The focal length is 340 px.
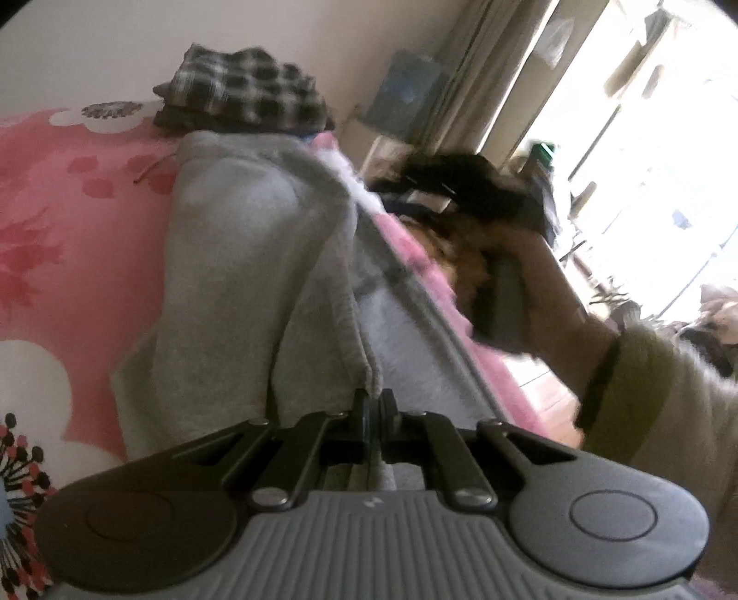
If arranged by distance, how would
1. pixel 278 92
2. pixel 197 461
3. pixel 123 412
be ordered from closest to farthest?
pixel 197 461
pixel 123 412
pixel 278 92

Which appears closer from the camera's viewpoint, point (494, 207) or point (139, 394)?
point (139, 394)

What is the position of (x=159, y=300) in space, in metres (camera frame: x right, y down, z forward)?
(-0.171, -0.012, 0.234)

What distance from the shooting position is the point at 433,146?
153.6 centimetres

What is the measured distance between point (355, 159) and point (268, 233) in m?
1.409

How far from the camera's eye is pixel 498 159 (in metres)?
1.673

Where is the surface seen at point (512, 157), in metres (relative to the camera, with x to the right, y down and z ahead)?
(0.736, -0.850, 1.625)

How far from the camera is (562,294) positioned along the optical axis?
0.753 ft

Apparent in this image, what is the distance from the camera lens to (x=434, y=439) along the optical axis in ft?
0.275

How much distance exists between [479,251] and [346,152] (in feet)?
4.721

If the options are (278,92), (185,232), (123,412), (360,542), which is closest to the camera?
(360,542)

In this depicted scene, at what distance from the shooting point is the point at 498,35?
3.624 ft

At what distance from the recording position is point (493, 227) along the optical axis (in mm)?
235

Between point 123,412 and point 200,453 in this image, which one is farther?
point 123,412

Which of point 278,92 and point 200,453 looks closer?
point 200,453

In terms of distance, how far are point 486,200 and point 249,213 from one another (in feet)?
0.603

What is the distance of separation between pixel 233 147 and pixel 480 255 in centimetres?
28.3

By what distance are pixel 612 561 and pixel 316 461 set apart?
6.7 centimetres

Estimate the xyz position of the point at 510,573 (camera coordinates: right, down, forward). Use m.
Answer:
(0.021, 0.040, 0.039)

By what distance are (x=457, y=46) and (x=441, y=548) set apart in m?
1.830

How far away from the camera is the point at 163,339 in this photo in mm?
172

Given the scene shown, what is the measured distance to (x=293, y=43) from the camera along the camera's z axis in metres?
1.093

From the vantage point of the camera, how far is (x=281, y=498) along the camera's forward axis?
0.058m
